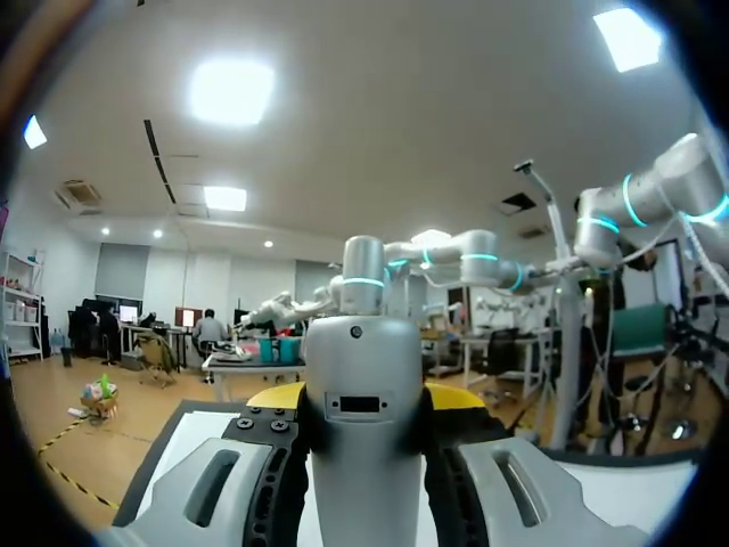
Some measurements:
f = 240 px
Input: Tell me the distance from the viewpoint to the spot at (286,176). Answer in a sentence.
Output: That's 2.45 metres.
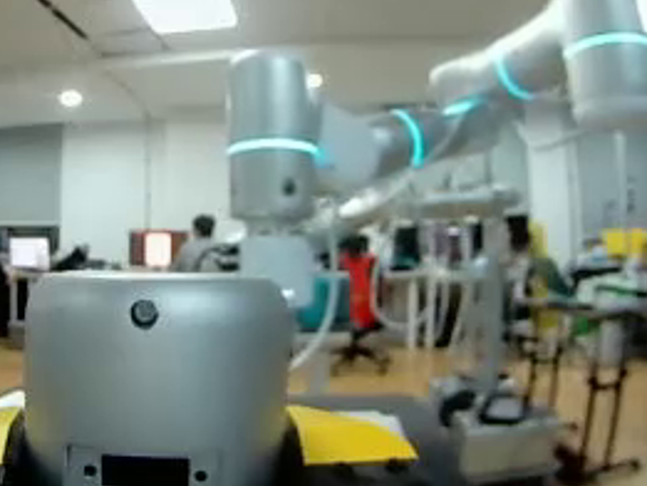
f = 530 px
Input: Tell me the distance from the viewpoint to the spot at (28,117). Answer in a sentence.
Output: That's 4.74 metres.
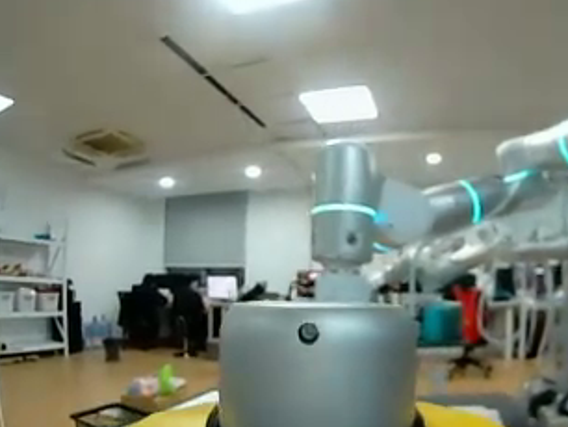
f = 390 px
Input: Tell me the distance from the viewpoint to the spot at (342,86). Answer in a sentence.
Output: That's 3.16 metres.
